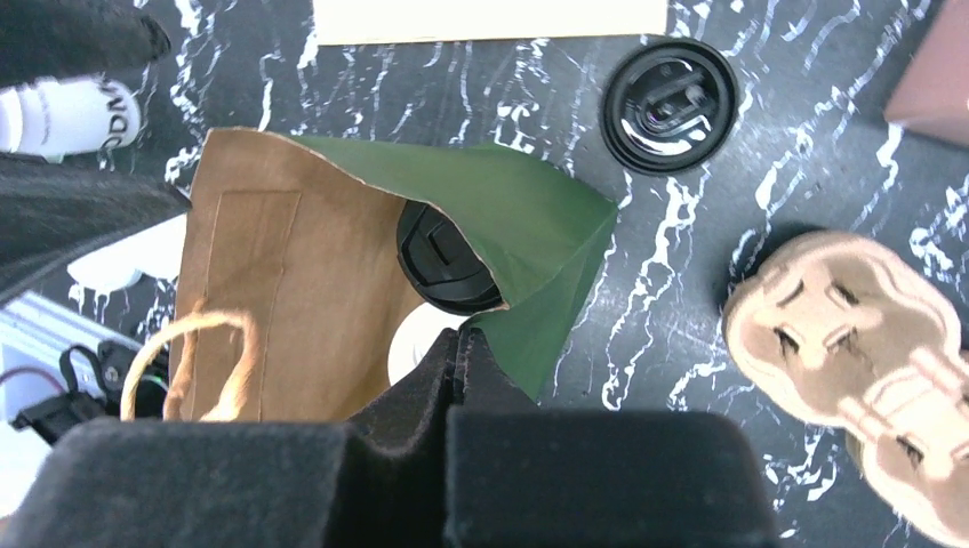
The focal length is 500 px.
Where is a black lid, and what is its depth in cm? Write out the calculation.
Pixel: (671, 91)
Edges: (602, 106), (737, 106)
Size in the image = 737 - 602 = 135 px
Physical size: about 8.4 cm
Depth = focal length * physical size / size in the image = 500 * 8.4 / 135 = 31.1 cm
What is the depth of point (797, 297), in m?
0.329
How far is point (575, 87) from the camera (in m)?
0.358
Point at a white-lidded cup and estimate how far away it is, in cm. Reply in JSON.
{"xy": [79, 114], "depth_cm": 41.9}
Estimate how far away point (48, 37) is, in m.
0.125
